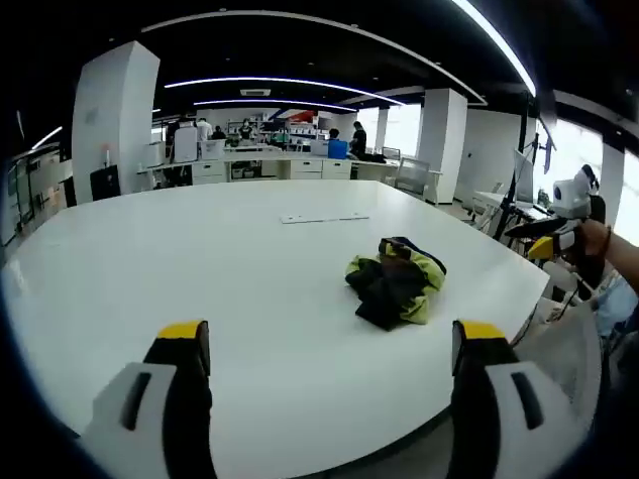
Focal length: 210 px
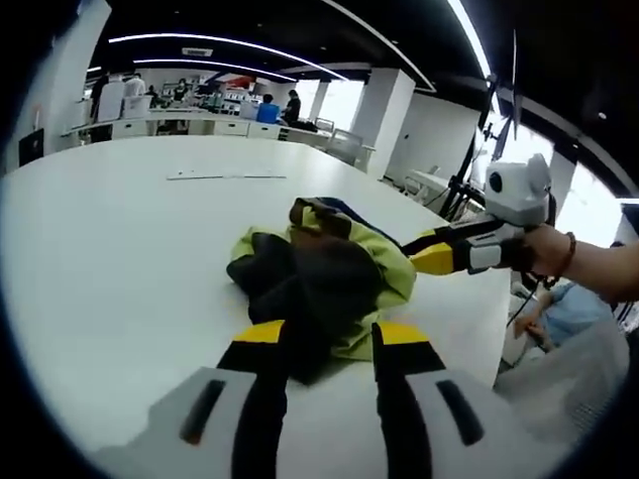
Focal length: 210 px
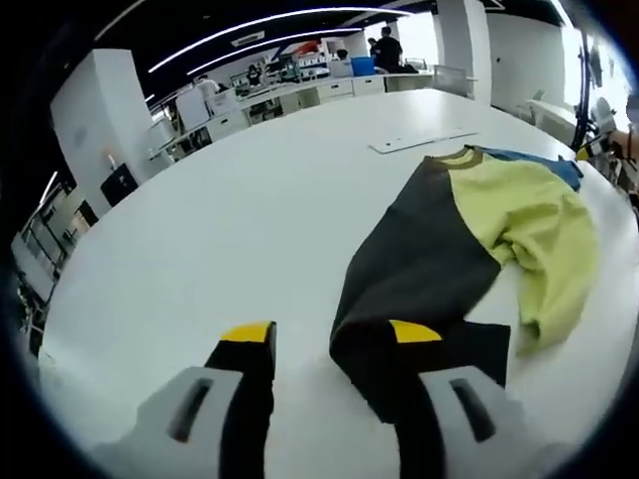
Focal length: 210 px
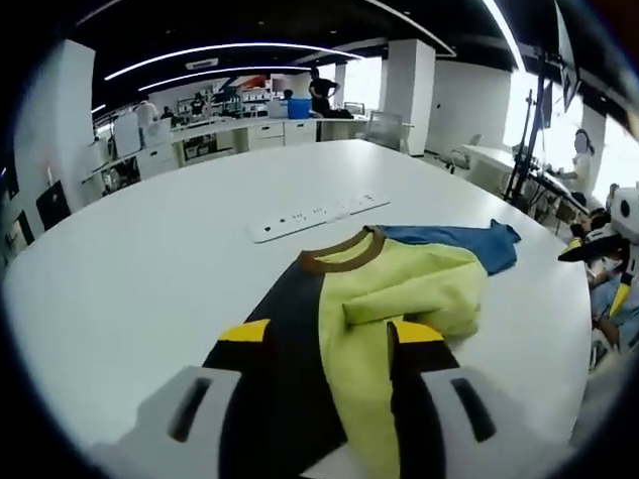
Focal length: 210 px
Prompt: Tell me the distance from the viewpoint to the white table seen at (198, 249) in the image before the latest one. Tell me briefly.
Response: Maybe 0.27 m.

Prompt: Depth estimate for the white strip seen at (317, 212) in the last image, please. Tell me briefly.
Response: 0.40 m.

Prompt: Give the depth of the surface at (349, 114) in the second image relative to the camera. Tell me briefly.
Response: Its depth is about 4.90 m.

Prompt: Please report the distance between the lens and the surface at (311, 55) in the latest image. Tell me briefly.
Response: Roughly 4.67 m.

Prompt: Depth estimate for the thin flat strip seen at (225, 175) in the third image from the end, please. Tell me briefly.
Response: It's 0.41 m away.

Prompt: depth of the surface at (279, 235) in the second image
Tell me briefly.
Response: Roughly 0.20 m.

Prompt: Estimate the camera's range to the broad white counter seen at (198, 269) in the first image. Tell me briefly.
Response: Maybe 0.37 m.

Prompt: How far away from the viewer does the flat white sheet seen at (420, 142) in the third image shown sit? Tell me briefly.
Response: Looks like 0.36 m.

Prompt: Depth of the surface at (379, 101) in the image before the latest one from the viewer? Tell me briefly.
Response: Close to 0.67 m.

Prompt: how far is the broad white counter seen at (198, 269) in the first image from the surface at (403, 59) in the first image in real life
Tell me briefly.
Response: 4.43 m

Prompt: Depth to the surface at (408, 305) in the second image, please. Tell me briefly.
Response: Its depth is about 0.23 m.

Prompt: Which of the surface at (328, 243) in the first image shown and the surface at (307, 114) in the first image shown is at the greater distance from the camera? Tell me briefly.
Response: The surface at (307, 114) in the first image shown is the farther one.

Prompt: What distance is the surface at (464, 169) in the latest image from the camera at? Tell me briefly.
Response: Close to 2.30 m.

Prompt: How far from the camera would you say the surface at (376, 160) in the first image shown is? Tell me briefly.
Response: I'd estimate 2.94 m.

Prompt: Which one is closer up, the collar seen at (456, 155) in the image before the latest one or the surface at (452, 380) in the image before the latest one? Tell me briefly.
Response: I'd say the surface at (452, 380) in the image before the latest one.

